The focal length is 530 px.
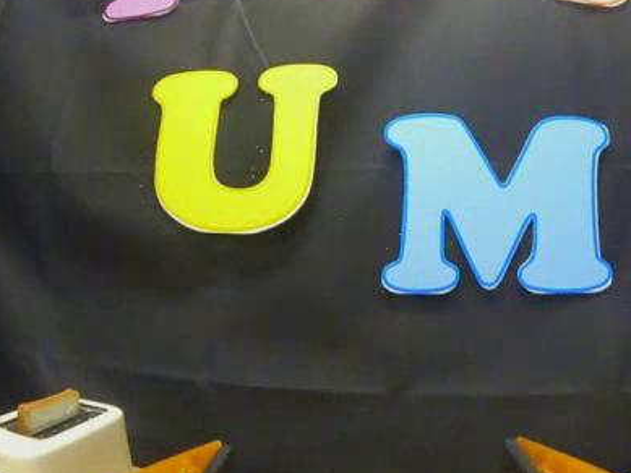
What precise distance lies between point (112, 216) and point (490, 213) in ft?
1.977

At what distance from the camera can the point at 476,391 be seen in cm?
68.4

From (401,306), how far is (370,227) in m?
0.135

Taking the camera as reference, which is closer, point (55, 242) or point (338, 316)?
point (338, 316)

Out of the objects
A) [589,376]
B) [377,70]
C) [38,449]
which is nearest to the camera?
[38,449]

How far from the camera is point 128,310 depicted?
2.741 ft

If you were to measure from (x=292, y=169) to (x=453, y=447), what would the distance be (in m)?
0.522

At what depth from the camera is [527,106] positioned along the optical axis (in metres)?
0.715

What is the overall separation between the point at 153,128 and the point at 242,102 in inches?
6.49

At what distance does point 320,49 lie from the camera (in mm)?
808

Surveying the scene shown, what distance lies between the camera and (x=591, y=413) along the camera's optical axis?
0.636 metres

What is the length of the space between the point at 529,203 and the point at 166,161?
56.6 centimetres

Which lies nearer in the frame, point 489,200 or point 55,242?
point 489,200

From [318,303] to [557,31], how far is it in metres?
0.611

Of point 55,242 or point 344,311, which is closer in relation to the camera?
point 344,311

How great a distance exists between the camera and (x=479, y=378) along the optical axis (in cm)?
68.5

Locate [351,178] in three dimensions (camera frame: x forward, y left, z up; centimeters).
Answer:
(76.2, -5.1, 9.5)

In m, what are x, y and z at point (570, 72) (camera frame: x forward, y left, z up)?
(0.706, -0.381, 0.290)

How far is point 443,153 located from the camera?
73.3 centimetres

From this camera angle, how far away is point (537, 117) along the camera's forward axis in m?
0.709

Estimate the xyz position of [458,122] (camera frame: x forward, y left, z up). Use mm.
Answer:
(734, -204, 191)

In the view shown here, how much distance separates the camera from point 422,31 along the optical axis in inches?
30.39

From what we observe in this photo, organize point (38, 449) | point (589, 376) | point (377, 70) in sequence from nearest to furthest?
point (38, 449) < point (589, 376) < point (377, 70)
